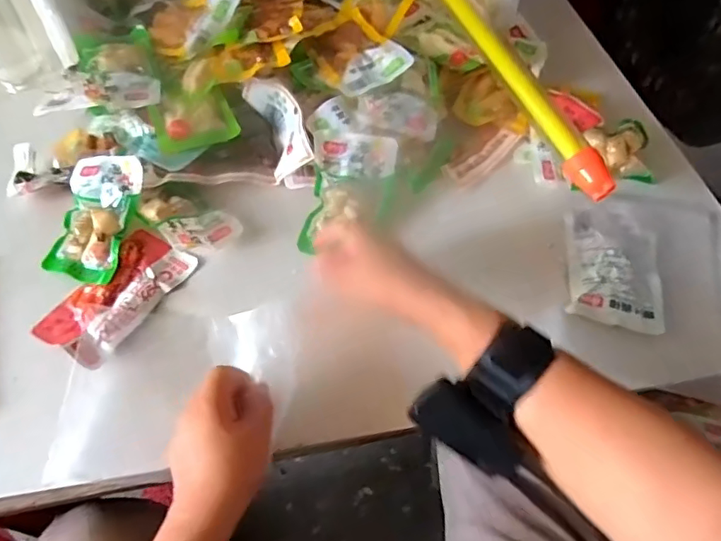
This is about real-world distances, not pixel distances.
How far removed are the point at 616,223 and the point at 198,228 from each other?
0.396 metres

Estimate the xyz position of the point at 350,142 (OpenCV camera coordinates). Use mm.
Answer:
(-10, -127, 534)

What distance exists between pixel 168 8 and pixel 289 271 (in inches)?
14.04

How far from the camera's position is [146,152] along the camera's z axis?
0.524 meters

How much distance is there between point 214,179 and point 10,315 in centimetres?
22.1

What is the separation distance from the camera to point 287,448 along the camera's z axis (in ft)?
1.333

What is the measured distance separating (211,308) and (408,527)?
0.510 metres

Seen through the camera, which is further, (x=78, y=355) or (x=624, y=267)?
(x=624, y=267)

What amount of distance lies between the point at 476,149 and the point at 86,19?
46.7 centimetres

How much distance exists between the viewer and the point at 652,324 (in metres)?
0.474

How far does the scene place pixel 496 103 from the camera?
589 millimetres

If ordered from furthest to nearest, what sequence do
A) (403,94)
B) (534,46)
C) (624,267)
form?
1. (534,46)
2. (403,94)
3. (624,267)

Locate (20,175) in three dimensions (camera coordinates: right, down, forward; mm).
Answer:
(-349, -98, 532)

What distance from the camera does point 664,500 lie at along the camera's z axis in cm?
29.4

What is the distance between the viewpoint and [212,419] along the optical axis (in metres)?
0.346

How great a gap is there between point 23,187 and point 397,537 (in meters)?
0.672

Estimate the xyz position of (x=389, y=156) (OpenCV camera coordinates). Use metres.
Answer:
(0.028, -0.112, 0.531)

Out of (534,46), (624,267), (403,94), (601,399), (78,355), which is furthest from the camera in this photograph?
(534,46)

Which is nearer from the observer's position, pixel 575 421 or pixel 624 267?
pixel 575 421

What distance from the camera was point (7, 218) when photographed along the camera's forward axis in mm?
521

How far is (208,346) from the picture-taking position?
0.451m

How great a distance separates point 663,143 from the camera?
616 millimetres
